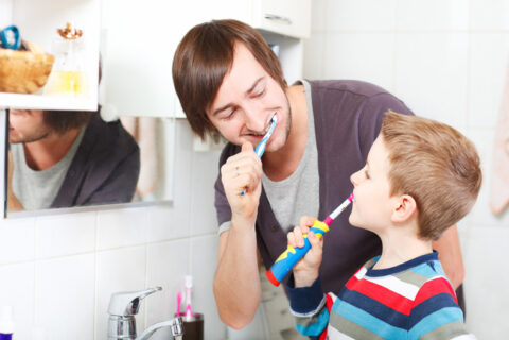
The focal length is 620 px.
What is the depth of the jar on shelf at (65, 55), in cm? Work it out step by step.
Edge pixels: (67, 22), (63, 95)
True size across the line of sight ≈ 13.3 cm
Apparent size = sqrt((67 - 63)^2 + (95 - 22)^2) = 73 px
Depth = focal length * true size / apparent size = 620 * 13.3 / 73 = 113.0 cm
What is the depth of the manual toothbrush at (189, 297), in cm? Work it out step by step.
Edge pixels: (188, 275), (188, 319)
True size across the line of sight ≈ 12.0 cm
Apparent size = 319 - 275 = 44 px
Depth = focal length * true size / apparent size = 620 * 12.0 / 44 = 169.1 cm
